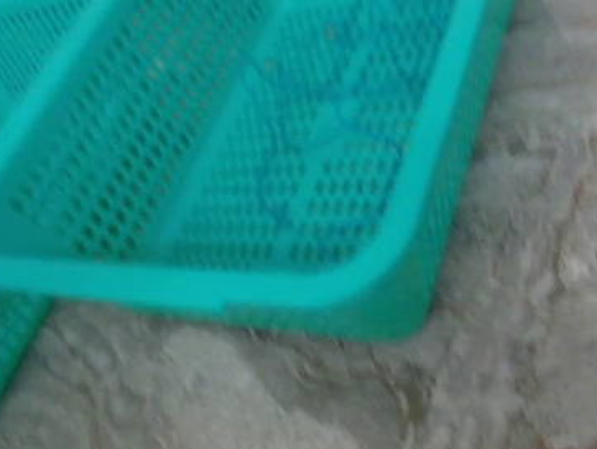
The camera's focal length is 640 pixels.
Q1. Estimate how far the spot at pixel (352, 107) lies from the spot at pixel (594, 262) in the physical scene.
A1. 0.188 meters

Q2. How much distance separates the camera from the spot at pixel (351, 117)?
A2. 0.408 meters

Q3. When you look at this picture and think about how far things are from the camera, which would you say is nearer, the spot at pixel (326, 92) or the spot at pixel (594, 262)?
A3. the spot at pixel (594, 262)

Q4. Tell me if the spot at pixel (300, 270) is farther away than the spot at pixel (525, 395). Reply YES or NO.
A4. YES

